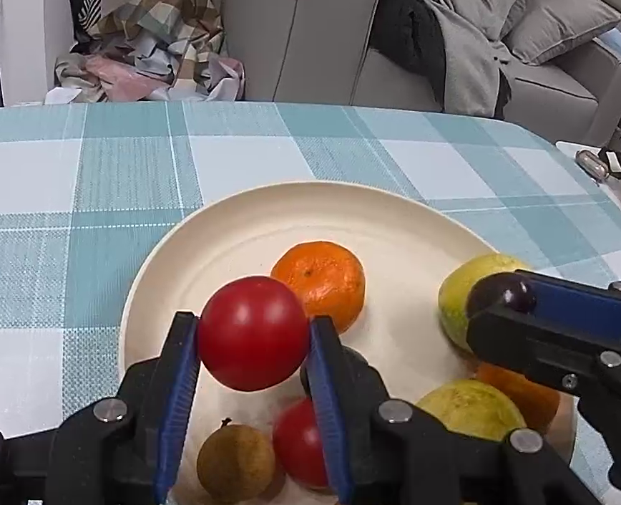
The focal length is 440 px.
Q1. Along the viewing direction, how far away is the surface at x=206, y=230 in metres? A rough figure will do. Tell me briefly.
A1. Its depth is about 0.20 m.

Q2. Estimate the camera's range to the surface at x=169, y=2. Report lengths in metres. A rough figure will do. Tell me briefly.
A2. It's about 1.14 m away.

Q3. Compute the depth of the surface at x=171, y=369 in camera coordinates. Report lengths in metres. A rough figure will do. Tell me briefly.
A3. The depth is 0.09 m.

Q4. camera to the surface at x=319, y=482 distance pls
Report lengths in metres. A rough figure will do. Tell me briefly.
A4. Maybe 0.13 m.

Q5. Would the surface at x=438, y=339 be more than 0.3 m from the camera in this shot? (yes/no)
A5. no

